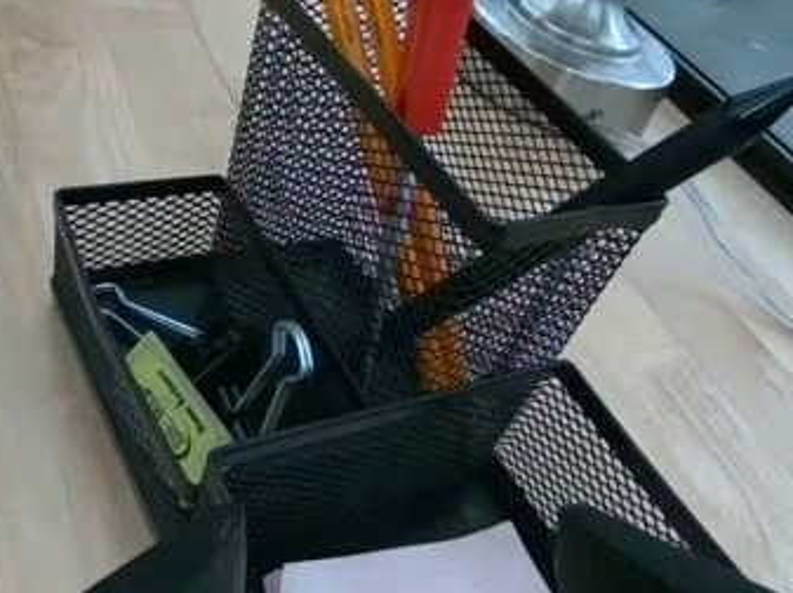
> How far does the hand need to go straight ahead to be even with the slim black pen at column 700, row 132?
about 5.3 cm
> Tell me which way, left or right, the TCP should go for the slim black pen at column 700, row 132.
right
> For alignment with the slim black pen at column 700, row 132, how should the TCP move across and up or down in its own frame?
5.9 cm right, then 5.3 cm up
